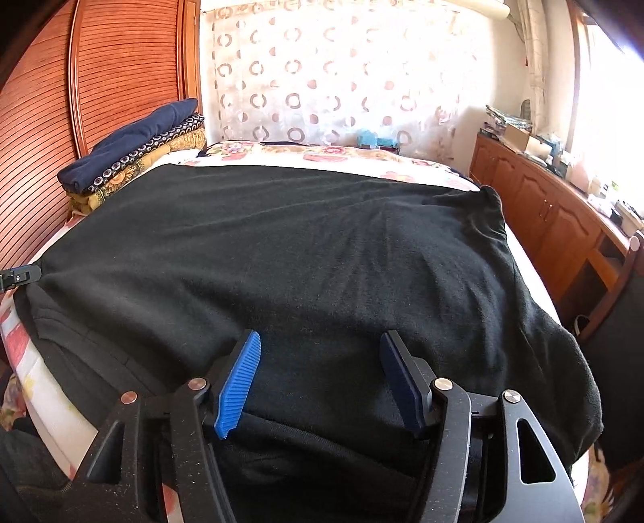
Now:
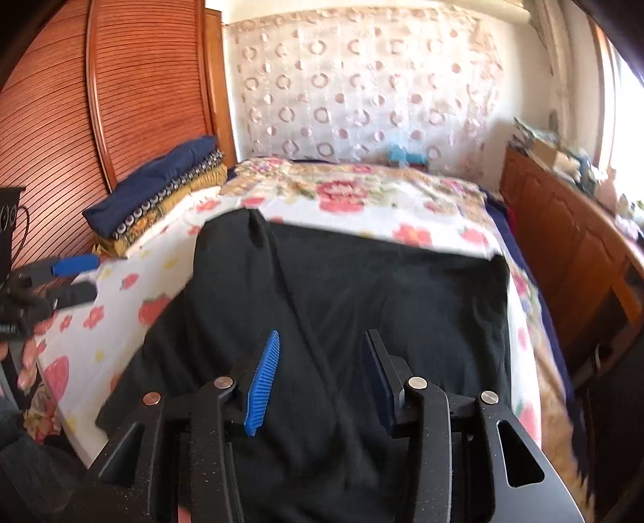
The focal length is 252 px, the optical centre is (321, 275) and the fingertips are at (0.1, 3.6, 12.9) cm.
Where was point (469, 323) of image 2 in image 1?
[471, 238]
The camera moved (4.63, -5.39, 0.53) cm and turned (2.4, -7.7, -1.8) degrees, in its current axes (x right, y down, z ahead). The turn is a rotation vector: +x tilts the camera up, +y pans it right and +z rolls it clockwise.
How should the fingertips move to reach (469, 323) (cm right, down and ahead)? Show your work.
Match in image 1: (471, 238)
Lens distortion: too large to triangulate
Estimated depth ≈ 17.1 cm
Right of the camera ≈ 11.7 cm
Down from the camera ≈ 3.8 cm
Offset = (right, down, depth) − fingertips = (11.7, 3.8, 17.1) − (0.1, 3.6, 12.9) = (11.6, 0.2, 4.2) cm
Would closing now pinch that exact spot? no
